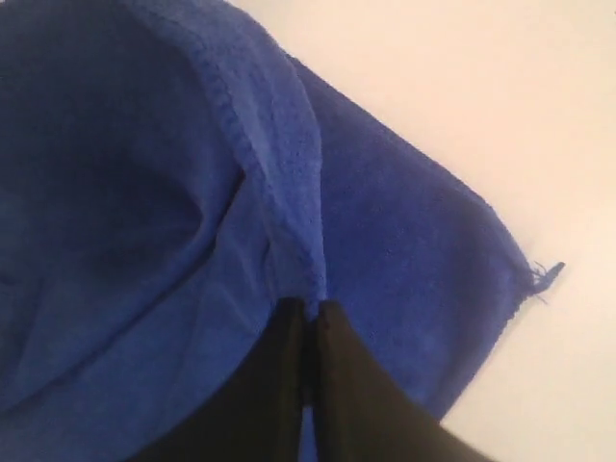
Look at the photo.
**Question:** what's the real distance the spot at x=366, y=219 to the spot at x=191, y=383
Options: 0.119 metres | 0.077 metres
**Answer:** 0.119 metres

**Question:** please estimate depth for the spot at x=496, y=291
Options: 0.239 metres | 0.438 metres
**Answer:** 0.239 metres

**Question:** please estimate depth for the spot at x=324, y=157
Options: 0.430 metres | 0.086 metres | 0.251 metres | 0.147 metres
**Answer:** 0.251 metres

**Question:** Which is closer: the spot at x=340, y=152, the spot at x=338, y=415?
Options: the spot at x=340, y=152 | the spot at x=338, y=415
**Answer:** the spot at x=338, y=415

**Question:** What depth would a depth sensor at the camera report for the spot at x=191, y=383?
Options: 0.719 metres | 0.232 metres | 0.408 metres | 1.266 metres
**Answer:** 0.232 metres

